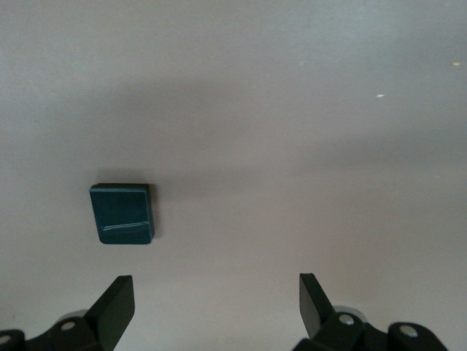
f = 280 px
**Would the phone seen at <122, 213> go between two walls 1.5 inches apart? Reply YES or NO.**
NO

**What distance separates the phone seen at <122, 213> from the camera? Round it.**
14 inches

